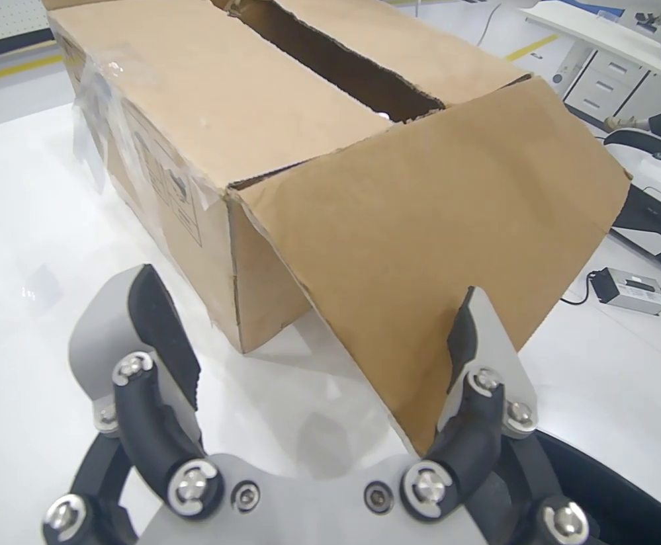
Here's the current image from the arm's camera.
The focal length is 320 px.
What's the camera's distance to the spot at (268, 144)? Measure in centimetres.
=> Roughly 14.3 cm.
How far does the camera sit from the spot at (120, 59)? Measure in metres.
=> Roughly 0.168 m.
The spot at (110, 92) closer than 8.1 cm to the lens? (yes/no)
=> No.
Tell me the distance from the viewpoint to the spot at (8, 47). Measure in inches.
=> Roughly 58.6 in.
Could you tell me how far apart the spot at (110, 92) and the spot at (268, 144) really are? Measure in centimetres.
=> Roughly 10.2 cm.
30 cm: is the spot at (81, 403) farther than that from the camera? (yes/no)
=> No.
